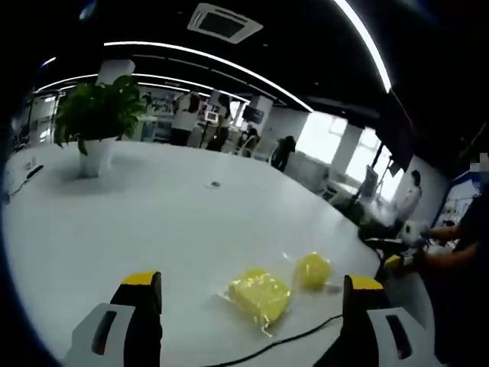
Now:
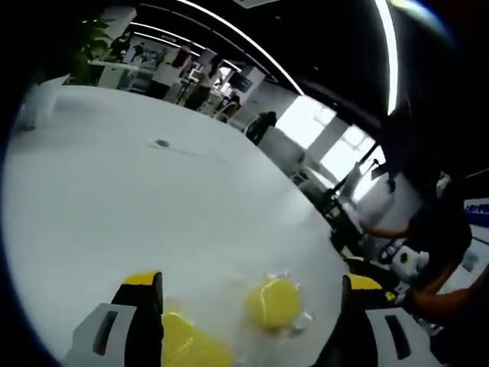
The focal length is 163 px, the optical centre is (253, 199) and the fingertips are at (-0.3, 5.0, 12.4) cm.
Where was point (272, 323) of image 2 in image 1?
[313, 281]
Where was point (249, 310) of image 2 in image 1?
[296, 275]
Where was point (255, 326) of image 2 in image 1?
[300, 286]
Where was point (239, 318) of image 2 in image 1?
[290, 280]
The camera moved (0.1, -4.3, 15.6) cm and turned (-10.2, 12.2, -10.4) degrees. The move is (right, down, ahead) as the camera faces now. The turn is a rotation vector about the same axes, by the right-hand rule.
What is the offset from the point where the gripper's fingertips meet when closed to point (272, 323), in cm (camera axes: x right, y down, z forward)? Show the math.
In image 1: (313, 281)
Lens distortion: too large to triangulate
Depth ≈ 15.7 cm
Right of the camera ≈ 2.4 cm
Down from the camera ≈ 15.2 cm
Offset = (right, down, depth) − fingertips = (2.4, 15.2, 15.7) − (-0.3, 5.0, 12.4) = (2.7, 10.2, 3.3) cm
Would closing now pinch that exact spot? no
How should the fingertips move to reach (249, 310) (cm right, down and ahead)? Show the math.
In image 1: (296, 275)
Lens distortion: too large to triangulate
Depth ≈ 19.2 cm
Right of the camera ≈ -0.5 cm
Down from the camera ≈ 15.6 cm
Offset = (right, down, depth) − fingertips = (-0.5, 15.6, 19.2) − (-0.3, 5.0, 12.4) = (-0.2, 10.6, 6.8) cm
Would closing now pinch that exact spot? no
